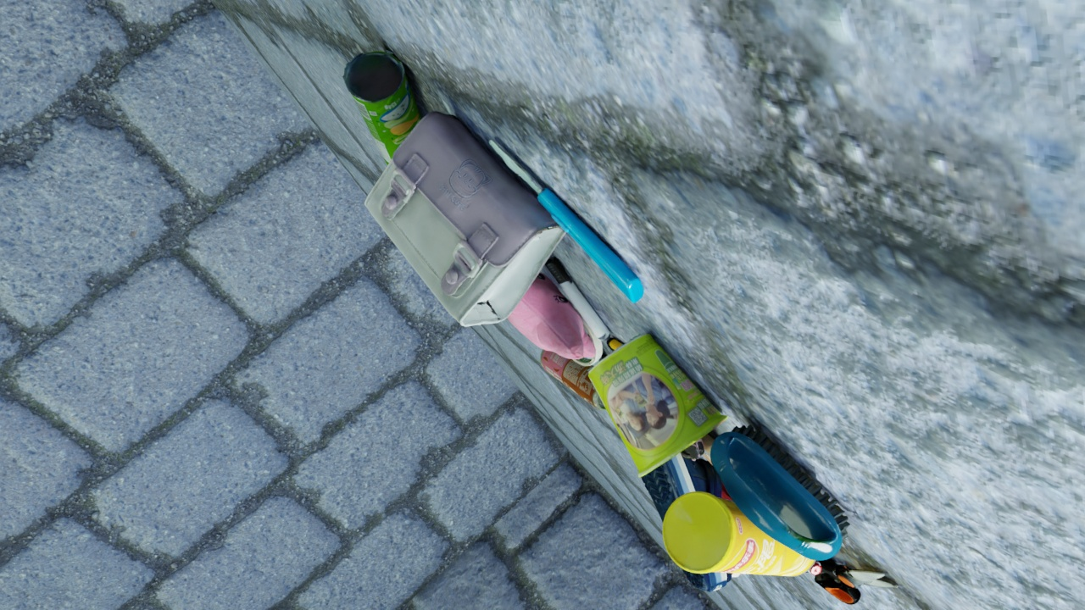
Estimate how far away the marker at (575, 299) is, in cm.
97.0
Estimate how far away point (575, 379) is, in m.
1.192
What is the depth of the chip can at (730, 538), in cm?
77.3
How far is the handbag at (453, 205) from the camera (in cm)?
83.3
